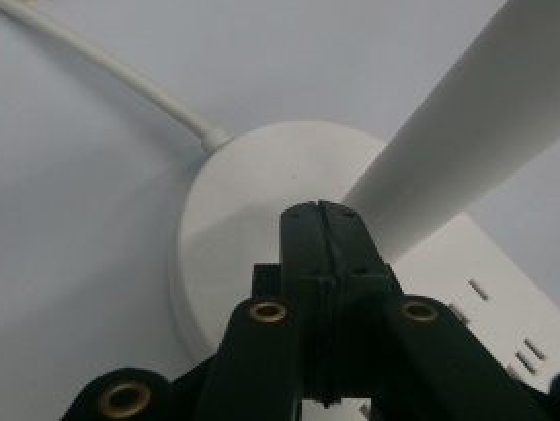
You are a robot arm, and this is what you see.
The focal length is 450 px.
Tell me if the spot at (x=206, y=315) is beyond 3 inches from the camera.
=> yes
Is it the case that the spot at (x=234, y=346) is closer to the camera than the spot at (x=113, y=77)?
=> yes
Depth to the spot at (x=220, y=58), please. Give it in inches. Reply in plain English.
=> From the lens, the spot at (x=220, y=58) is about 7.8 inches away.
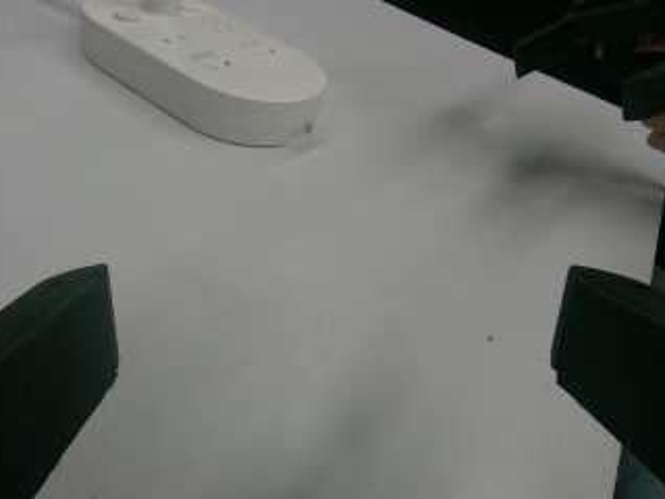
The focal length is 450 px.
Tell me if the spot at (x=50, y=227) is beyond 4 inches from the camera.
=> yes
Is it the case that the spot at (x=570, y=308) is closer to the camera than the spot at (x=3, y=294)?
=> yes
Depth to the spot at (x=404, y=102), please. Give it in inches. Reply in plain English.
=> From the lens, the spot at (x=404, y=102) is about 14.4 inches away.
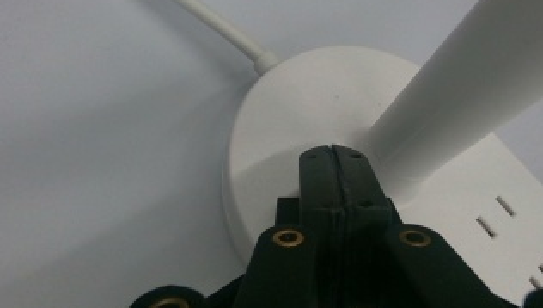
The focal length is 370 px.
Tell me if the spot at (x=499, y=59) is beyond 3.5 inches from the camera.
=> no
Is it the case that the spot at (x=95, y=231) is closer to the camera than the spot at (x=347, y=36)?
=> yes
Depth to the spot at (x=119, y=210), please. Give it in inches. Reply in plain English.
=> From the lens, the spot at (x=119, y=210) is about 5.1 inches away.
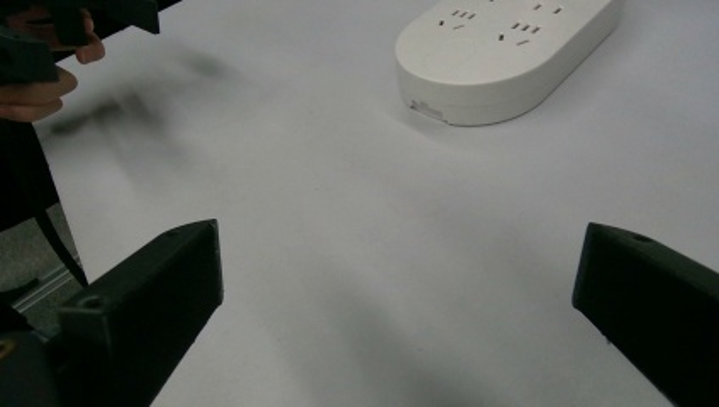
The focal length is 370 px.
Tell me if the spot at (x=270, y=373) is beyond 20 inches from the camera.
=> no
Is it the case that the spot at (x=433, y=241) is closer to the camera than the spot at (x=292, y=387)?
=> no
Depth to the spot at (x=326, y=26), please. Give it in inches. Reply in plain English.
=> From the lens, the spot at (x=326, y=26) is about 13.4 inches away.
